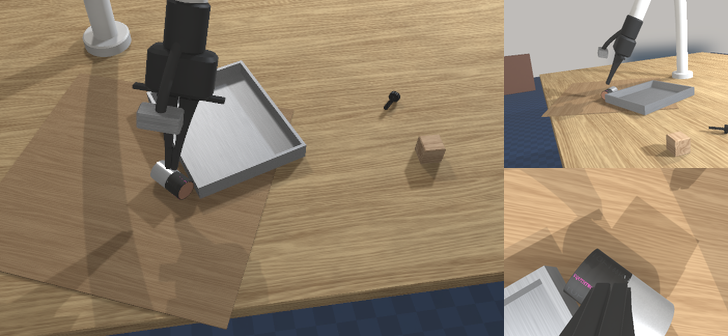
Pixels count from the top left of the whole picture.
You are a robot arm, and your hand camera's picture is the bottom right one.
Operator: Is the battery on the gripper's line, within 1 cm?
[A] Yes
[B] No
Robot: [B]
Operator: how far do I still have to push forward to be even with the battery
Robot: 1.9 cm
